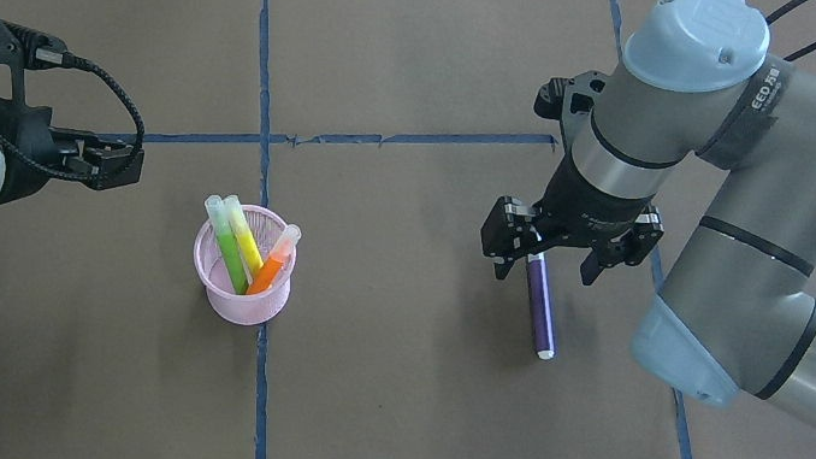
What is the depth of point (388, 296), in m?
0.836
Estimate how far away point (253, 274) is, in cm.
77.4
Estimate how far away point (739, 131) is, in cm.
54.1
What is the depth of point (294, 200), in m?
0.870
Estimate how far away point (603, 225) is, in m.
0.678
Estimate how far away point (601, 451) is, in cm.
78.8
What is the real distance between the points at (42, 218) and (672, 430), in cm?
64.8
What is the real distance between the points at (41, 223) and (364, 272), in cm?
33.3
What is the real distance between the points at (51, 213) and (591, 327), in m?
0.554
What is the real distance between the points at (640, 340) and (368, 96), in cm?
44.4
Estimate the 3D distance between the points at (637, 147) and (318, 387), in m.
0.364
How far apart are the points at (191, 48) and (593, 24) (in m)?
0.454
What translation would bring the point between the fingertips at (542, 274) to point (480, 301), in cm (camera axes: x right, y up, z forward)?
-5.4, -2.8, 2.3
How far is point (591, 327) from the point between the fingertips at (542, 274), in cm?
7.6
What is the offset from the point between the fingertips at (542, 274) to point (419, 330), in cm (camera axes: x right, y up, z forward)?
-11.7, -5.6, 1.2
